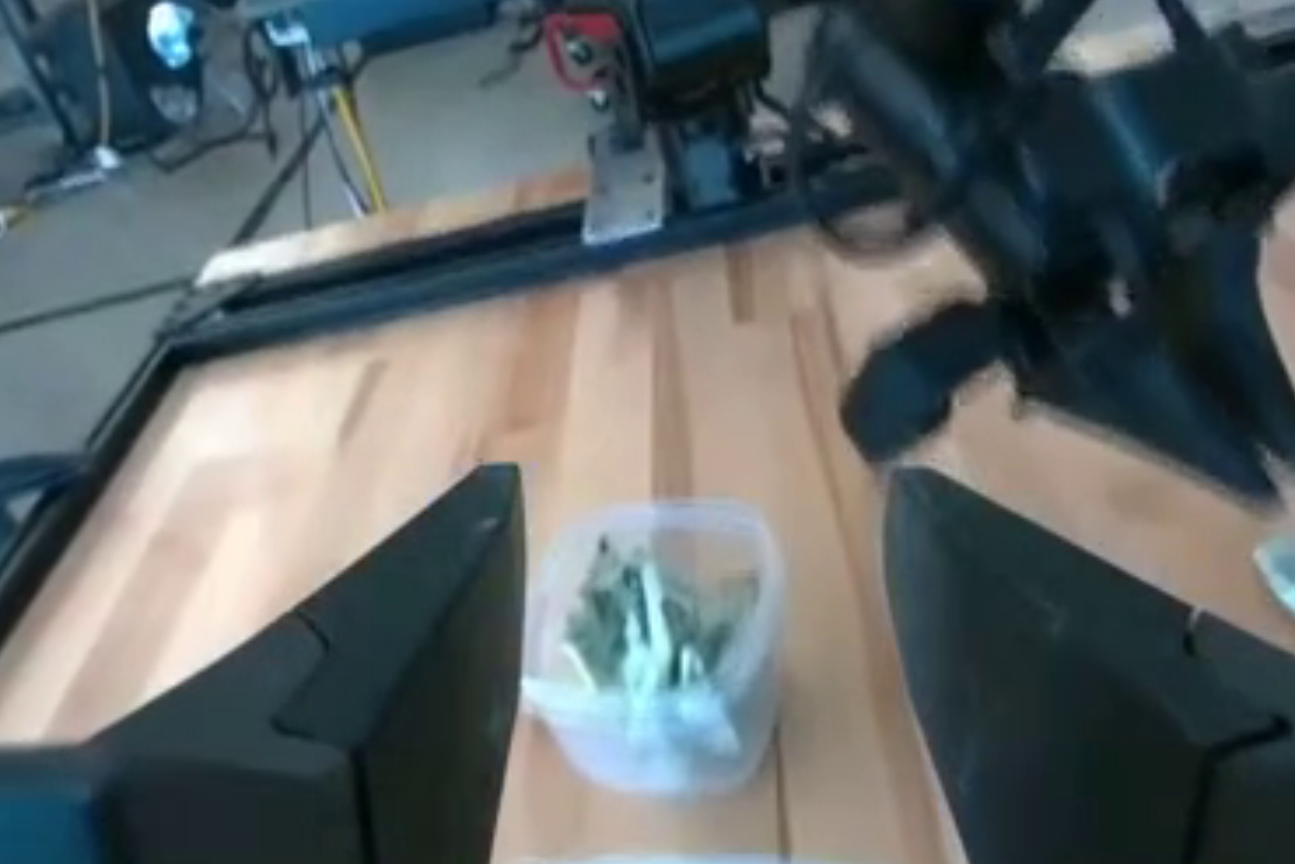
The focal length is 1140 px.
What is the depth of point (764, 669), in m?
0.346
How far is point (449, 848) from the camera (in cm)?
7.6
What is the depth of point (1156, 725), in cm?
6.3
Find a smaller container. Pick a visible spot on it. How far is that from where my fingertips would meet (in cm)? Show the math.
Where the fingertips would meet: pixel (710, 517), depth ≈ 11.0 cm
Smaller container: pixel (670, 743), depth ≈ 34.3 cm
Ahead = object depth - fingertip depth = 34.3 - 11.0 = 23.3 cm
Right of the fingertips ≈ 1.0 cm
Down from the fingertips ≈ 11.0 cm
Straight-line distance = √(ahead² + right² + down²) = √(23.3² + 1.0² + 11.0²) = 25.8 cm
